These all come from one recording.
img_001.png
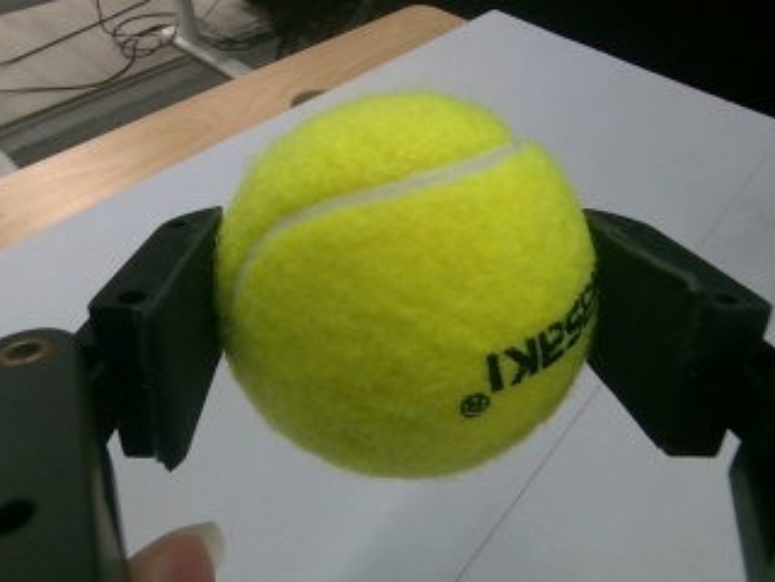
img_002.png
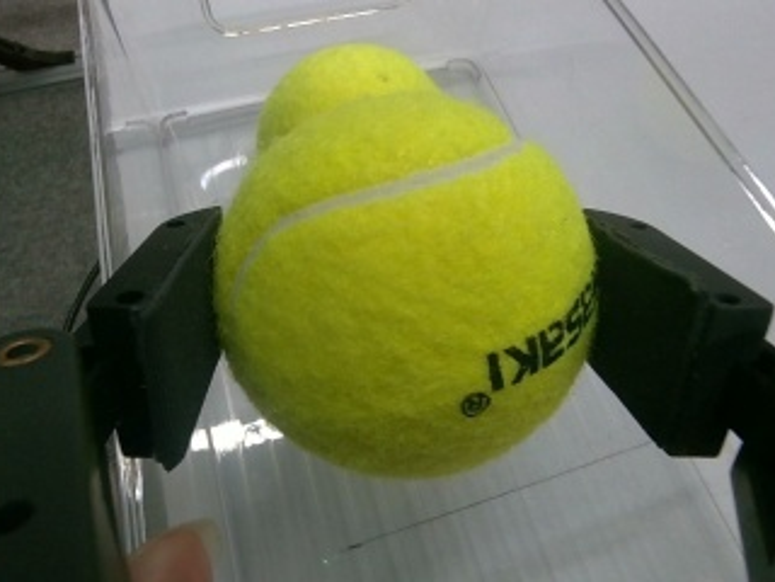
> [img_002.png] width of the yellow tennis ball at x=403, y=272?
6.7 cm
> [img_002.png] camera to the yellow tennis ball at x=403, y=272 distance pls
7.7 cm
